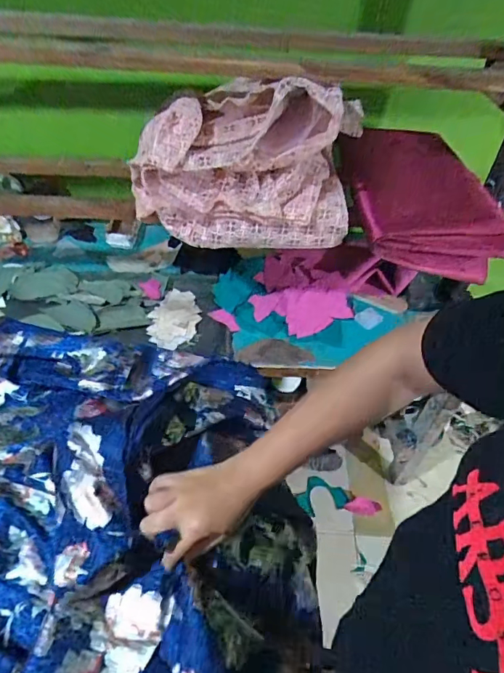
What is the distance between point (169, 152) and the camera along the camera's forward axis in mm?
592

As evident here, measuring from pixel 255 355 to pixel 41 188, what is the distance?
2.096 ft

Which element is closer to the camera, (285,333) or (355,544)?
(285,333)

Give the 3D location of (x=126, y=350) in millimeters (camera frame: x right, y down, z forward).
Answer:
(-190, 21, 686)

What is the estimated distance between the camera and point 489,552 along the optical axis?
0.693ft

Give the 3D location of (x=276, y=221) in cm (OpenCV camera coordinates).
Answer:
(3.5, -16.7, 66.0)

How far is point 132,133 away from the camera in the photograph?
1.005 m

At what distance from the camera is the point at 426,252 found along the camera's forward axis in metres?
0.705

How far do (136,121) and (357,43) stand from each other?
0.510 meters

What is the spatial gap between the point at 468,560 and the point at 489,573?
0.50 inches

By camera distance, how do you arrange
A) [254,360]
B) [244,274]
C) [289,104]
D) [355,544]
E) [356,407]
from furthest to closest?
1. [355,544]
2. [244,274]
3. [254,360]
4. [289,104]
5. [356,407]

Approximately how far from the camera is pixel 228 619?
0.492m

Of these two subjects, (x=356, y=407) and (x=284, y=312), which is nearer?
(x=356, y=407)

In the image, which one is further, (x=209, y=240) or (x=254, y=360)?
(x=254, y=360)

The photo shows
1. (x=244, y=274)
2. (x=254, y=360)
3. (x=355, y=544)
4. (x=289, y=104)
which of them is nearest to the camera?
(x=289, y=104)

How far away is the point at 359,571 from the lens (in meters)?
1.206

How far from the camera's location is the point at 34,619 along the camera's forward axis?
1.529 ft

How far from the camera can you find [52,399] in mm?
636

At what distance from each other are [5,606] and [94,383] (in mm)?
279

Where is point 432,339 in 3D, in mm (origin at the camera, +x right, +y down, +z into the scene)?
(143, 2, 361)

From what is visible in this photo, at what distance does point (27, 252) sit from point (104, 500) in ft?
2.509

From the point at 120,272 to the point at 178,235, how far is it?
360 mm

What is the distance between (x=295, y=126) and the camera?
1.992 feet
